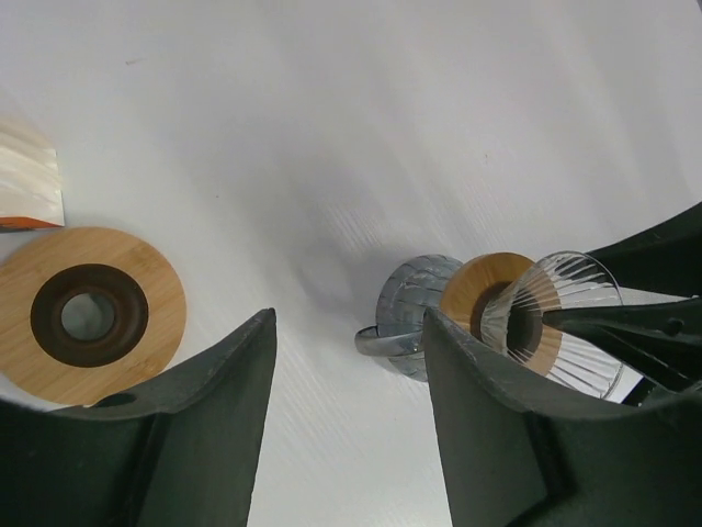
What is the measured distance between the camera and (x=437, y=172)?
39.8cm

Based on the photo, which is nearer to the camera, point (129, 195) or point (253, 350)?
point (253, 350)

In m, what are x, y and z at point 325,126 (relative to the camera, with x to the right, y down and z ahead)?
(-0.025, -0.118, 0.361)

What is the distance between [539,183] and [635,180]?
0.146 meters

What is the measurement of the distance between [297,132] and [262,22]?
0.304 feet

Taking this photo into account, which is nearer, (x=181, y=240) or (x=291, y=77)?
(x=181, y=240)

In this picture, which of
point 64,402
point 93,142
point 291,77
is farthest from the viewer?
point 291,77

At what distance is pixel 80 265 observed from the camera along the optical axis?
0.933 ft

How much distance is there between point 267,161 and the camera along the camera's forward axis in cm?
34.3

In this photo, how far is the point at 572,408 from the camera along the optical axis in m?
0.066

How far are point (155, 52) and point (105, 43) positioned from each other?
3.2 centimetres

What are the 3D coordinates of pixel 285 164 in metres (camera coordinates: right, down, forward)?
(-0.056, -0.084, 0.348)

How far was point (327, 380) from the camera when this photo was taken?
13.90 inches

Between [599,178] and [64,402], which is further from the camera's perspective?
[599,178]

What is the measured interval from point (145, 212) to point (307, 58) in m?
0.183

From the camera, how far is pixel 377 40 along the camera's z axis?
15.06 inches

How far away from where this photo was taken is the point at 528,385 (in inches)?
3.24

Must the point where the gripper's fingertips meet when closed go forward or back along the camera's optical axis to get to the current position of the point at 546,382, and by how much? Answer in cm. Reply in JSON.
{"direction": "back", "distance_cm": 6.2}

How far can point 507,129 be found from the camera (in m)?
0.429

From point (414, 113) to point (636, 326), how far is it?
0.262m

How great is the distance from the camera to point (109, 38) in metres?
0.307

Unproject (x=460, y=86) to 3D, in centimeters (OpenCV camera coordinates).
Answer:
(10.2, -17.4, 41.1)

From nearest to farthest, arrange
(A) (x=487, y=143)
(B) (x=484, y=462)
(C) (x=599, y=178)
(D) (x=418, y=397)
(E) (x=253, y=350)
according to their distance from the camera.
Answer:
1. (B) (x=484, y=462)
2. (E) (x=253, y=350)
3. (D) (x=418, y=397)
4. (A) (x=487, y=143)
5. (C) (x=599, y=178)

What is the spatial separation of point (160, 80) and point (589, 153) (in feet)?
1.416

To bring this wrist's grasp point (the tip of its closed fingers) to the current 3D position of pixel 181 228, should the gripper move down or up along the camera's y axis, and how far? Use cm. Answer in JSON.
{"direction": "up", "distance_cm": 4.6}

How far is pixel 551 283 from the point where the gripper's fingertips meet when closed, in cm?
17.0

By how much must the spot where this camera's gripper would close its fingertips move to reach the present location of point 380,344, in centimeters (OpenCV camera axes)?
(2.1, 4.0, 17.3)
